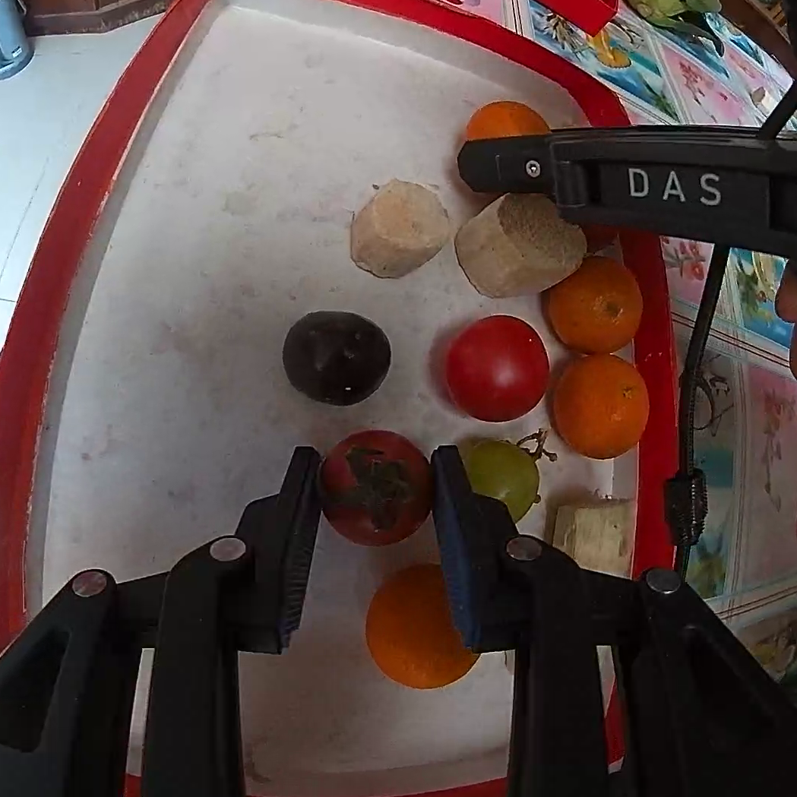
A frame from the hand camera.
Depth of the dark red tomato from the viewer? Use millimetres. 104 mm.
The dark purple fruit at (337, 358) width? Use millimetres. 28 mm.
Compare the depth of the red-rimmed white tray and the green fruit at (504, 475); which is closer to the camera? The red-rimmed white tray.
What depth does the camera see the dark purple fruit at (337, 358) at? Use millimetres. 116 mm.
